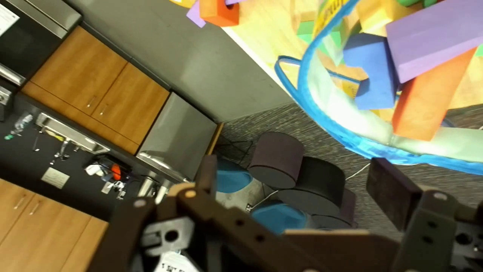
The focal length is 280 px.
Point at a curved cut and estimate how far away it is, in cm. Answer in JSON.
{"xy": [377, 78], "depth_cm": 27.4}
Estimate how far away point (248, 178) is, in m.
2.664
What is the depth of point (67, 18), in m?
2.100
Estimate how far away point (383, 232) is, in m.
3.396
